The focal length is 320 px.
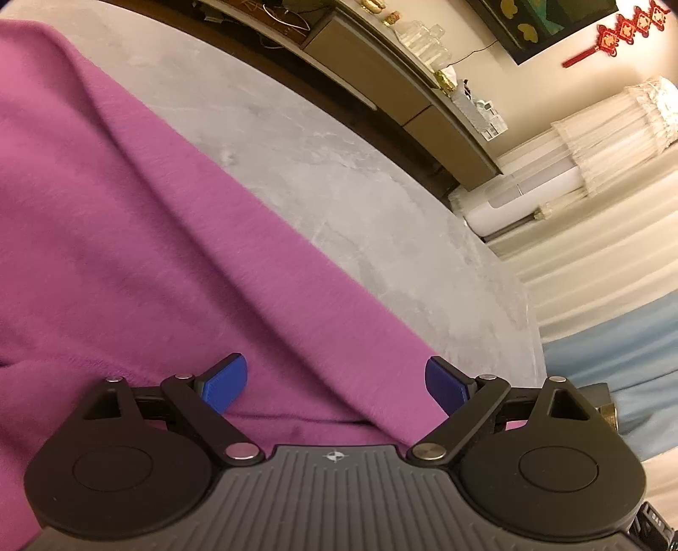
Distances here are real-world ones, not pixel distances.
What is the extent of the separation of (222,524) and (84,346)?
0.116 meters

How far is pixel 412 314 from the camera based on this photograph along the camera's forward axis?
30.8 cm

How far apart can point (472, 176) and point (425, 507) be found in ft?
5.849

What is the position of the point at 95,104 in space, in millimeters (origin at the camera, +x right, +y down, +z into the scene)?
(-139, -105, 121)

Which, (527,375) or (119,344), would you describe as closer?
(119,344)

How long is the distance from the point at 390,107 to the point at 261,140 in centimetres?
124.6

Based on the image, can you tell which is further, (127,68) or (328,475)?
(127,68)

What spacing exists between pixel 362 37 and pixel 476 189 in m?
1.088

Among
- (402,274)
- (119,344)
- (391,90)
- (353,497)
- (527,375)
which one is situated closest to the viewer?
(353,497)

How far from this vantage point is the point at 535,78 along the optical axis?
3.989 ft

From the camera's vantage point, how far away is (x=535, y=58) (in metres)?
1.112

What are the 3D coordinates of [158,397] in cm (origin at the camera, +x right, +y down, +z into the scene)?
(-5.4, 3.4, 8.2)

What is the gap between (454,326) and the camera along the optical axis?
0.361m

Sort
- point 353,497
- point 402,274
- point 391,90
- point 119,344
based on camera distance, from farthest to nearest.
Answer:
point 391,90 > point 402,274 > point 119,344 > point 353,497

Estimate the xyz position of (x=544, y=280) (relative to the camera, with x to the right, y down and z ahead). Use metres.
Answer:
(1.219, -0.035, 1.569)

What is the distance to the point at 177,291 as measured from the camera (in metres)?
0.141

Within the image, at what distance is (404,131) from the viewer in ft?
4.923

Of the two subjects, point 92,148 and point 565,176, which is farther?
point 565,176

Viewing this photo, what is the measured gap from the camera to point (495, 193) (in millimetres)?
1599

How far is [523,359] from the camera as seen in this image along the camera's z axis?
0.523 metres

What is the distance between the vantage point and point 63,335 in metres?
0.103

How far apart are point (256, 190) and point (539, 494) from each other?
0.238 m

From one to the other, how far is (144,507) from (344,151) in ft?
1.126
